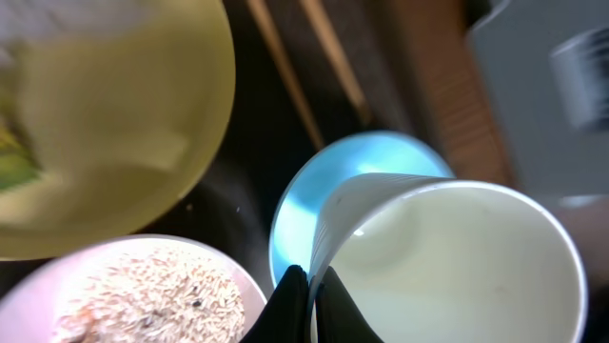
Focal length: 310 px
**Question:** Distance of pixel (118,292) from the lens?
[1] 6.3 in
[2] 11.7 in
**Answer:** [1] 6.3 in

**Question:** quick q: pixel (545,270) farther from cam than pixel (538,151)?
[1] Yes
[2] No
**Answer:** [2] No

**Question:** Please determine how far apart pixel (538,151) and pixel (186,126) are.
[1] 6.5 in
[2] 10.1 in
**Answer:** [2] 10.1 in

**Question:** Which is more close to camera, pixel (442,75) or pixel (180,327)?
[1] pixel (442,75)
[2] pixel (180,327)
**Answer:** [2] pixel (180,327)

**Question:** What is the depth value of pixel (186,126)?
[1] 14.4 in
[2] 6.9 in
[3] 3.3 in
**Answer:** [2] 6.9 in

**Question:** Tell me the distance from the viewpoint to pixel (289,211).
[1] 7.4 in
[2] 4.6 in
[3] 19.2 in
[4] 12.0 in
**Answer:** [1] 7.4 in

**Question:** Taking depth into account, what's the distance between pixel (545,270) and pixel (442,75)?
[1] 4.2 in
[2] 7.0 in
**Answer:** [2] 7.0 in

